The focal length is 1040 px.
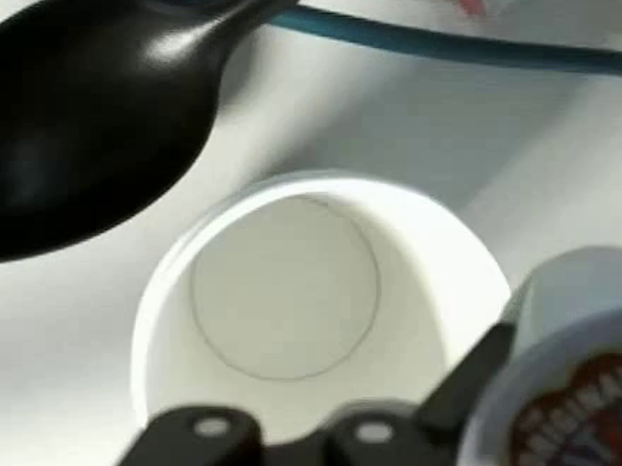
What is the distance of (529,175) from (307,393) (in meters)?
0.109

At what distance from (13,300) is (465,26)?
0.174m

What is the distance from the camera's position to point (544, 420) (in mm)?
125

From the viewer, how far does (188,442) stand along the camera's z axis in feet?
0.389

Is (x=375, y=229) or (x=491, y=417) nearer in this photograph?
(x=491, y=417)

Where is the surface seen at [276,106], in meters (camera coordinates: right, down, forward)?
(-0.011, -0.042, 0.347)

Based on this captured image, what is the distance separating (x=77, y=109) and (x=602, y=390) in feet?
0.702

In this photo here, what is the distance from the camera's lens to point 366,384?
1.158 feet

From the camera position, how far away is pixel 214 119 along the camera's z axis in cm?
32.4

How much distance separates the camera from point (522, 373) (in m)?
0.126

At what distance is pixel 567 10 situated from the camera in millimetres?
353

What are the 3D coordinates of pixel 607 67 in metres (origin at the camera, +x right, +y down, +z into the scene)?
(0.102, -0.057, 0.350)

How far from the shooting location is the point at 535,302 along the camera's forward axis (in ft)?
0.469

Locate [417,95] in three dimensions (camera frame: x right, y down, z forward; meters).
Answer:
(0.037, -0.047, 0.353)

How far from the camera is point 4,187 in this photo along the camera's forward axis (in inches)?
11.69

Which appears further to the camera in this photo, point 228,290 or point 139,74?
point 228,290

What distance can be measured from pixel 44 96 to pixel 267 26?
0.078 m

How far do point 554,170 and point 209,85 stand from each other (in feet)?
0.414

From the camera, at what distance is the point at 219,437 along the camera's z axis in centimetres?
11.9

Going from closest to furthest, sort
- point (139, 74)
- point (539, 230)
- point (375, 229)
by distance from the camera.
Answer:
1. point (139, 74)
2. point (375, 229)
3. point (539, 230)

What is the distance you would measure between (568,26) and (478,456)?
263mm

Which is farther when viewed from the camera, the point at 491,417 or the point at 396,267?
the point at 396,267

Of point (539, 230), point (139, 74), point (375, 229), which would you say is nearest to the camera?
point (139, 74)
